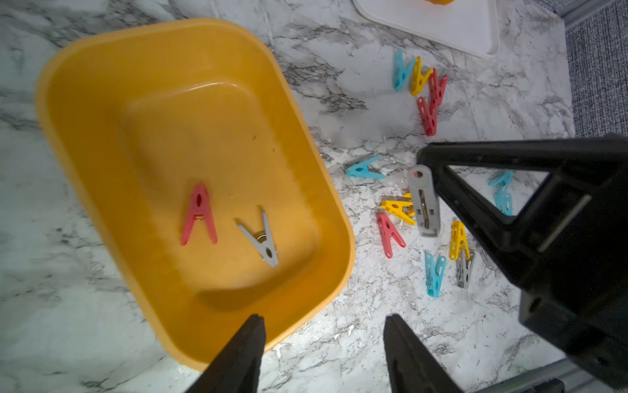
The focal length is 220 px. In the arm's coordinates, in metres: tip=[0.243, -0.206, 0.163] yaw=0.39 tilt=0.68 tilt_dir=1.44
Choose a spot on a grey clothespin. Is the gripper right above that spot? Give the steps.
Grey clothespin: at (423, 200)
Going straight down, the gripper lands at: (266, 266)
Offset right in the image ≈ 0.074 m
Offset up in the image ≈ 0.054 m
Image right, in the arm's axes = (cos(yaw), sin(yaw)) = (cos(0.39), sin(0.39)) = (0.925, 0.380)
Image up, in the arm's axes = (-sin(yaw), cos(yaw)) = (-0.380, 0.925)
Move = offset right · image right + offset up · image up = 0.074 · (0.925, 0.380) + 0.054 · (-0.380, 0.925) = (0.048, 0.078) m
Target = tip + move = (0.243, -0.206) + (0.048, 0.078) = (0.291, -0.128) m
Length of the move = √(0.048² + 0.078²) = 0.092 m
Lined up (within 0.02 m)? 0.092 ≥ 0.02, so no
